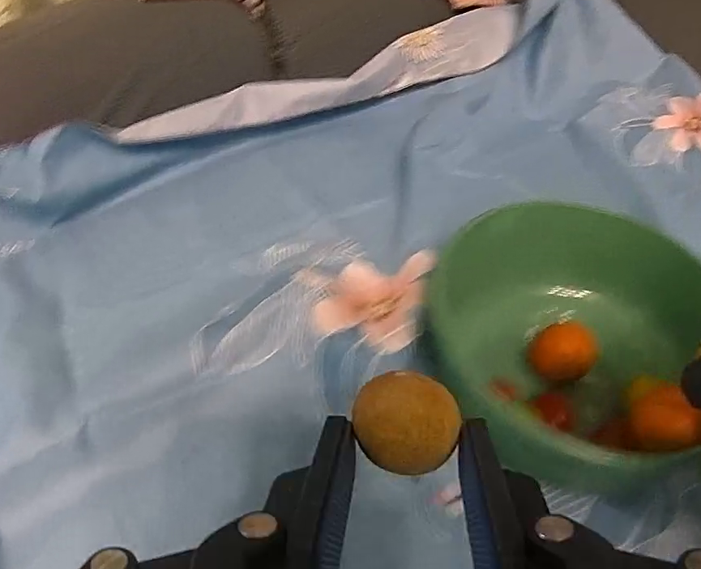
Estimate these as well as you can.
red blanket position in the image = Can't see any red blanket
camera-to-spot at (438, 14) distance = 62.2 cm
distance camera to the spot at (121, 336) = 32.7 cm
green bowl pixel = (493, 257)
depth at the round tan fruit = 10.8 cm
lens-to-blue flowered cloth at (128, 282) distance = 37.8 cm
